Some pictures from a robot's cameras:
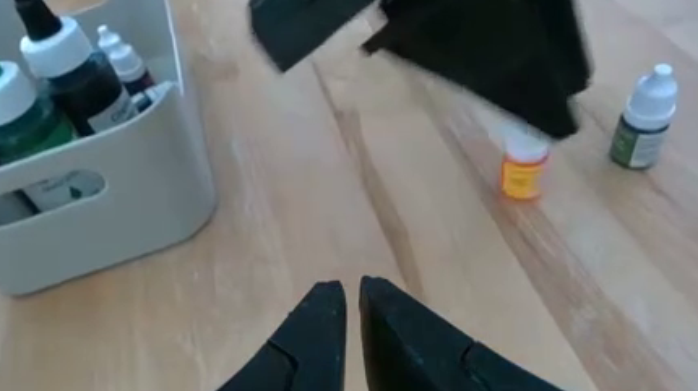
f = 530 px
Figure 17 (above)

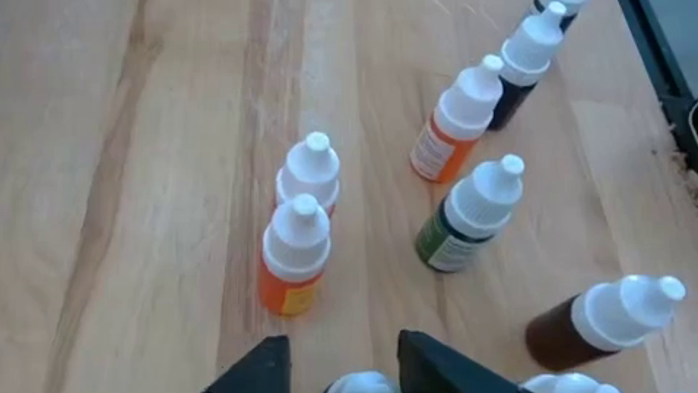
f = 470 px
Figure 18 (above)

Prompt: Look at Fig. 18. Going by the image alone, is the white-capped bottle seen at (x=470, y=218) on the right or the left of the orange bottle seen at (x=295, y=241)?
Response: Right.

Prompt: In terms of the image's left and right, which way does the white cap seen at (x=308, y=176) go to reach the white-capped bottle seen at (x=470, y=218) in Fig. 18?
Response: Right.

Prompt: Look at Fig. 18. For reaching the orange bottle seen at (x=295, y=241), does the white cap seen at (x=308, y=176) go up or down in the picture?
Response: Down.

